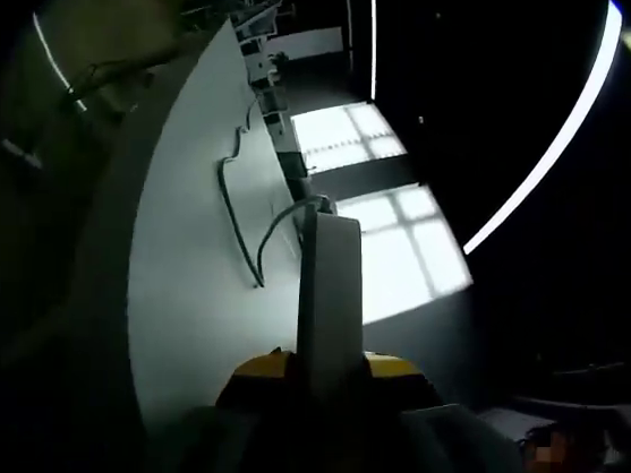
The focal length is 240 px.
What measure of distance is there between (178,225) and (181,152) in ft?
0.182

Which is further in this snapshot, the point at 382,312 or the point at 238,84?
the point at 382,312

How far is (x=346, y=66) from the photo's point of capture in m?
4.860

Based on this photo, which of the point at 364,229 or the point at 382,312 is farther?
the point at 364,229

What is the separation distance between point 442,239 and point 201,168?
3.339m

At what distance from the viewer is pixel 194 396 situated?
84 millimetres

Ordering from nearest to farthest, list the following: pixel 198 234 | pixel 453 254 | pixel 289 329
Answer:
pixel 198 234
pixel 289 329
pixel 453 254

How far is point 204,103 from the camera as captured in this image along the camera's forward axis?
0.192 metres

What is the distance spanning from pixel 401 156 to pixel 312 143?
5.110ft

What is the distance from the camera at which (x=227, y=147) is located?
0.838 ft

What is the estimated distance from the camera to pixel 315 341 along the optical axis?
9.5cm

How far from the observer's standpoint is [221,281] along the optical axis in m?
0.168

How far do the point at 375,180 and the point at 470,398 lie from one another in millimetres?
3375

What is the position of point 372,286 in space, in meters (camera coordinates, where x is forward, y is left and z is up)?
(2.803, -0.690, -0.613)

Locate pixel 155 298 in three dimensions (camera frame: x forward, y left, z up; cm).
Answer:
(8.5, 7.1, -2.6)

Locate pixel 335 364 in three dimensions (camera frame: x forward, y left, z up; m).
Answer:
(0.090, -0.008, -0.054)

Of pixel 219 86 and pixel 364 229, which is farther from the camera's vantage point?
pixel 364 229

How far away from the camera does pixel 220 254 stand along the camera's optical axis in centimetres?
18.0

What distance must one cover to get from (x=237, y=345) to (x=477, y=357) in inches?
127.30

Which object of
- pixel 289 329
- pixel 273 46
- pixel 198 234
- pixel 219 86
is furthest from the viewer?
pixel 273 46

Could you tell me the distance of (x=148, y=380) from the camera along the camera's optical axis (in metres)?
0.061

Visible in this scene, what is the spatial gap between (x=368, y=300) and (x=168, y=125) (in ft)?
9.332

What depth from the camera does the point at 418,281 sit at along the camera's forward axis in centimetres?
276.3
